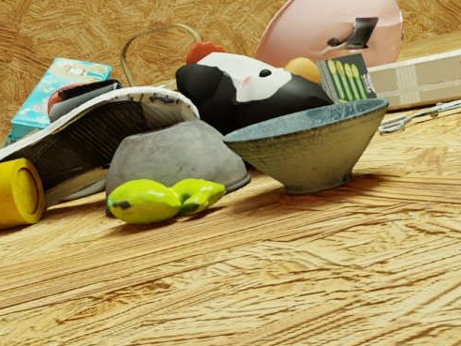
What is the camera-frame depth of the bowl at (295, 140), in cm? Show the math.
Edges: (224, 143), (388, 102)
True span across the view: about 13.7 cm
Span in pixels = sqrt((388 - 224)^2 + (143 - 102)^2) = 169 px
Focal length: about 860 px
Depth = focal length * true span / span in pixels = 860 * 13.7 / 169 = 69.7 cm
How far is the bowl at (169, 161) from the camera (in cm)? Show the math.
Edges: (105, 178), (249, 175)
True span across the view: about 14.0 cm
Span in pixels = sqrt((249 - 105)^2 + (178 - 175)^2) = 144 px
Depth = focal length * true span / span in pixels = 860 * 14.0 / 144 = 83.6 cm
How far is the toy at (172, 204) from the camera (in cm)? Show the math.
Edges: (107, 198), (223, 196)
True span across the view: about 9.9 cm
Span in pixels = sqrt((223 - 107)^2 + (198 - 196)^2) = 116 px
Depth = focal length * true span / span in pixels = 860 * 9.9 / 116 = 73.4 cm
